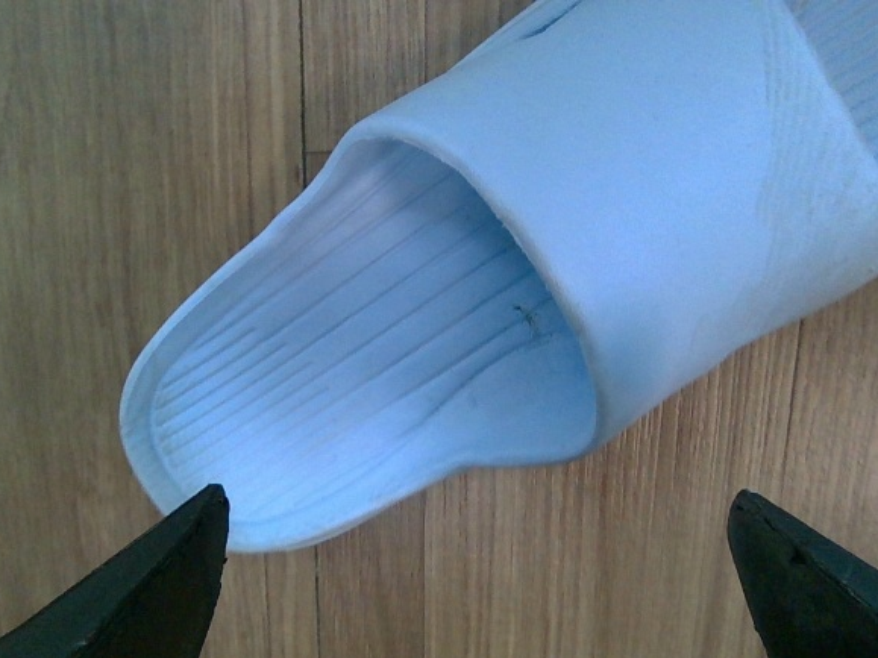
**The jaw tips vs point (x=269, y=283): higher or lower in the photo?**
Lower

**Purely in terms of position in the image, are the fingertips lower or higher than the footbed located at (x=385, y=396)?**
Lower

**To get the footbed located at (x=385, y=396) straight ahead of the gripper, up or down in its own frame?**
Down

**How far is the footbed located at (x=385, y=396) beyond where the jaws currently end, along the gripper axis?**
66 millimeters

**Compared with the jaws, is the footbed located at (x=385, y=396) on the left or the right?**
Left

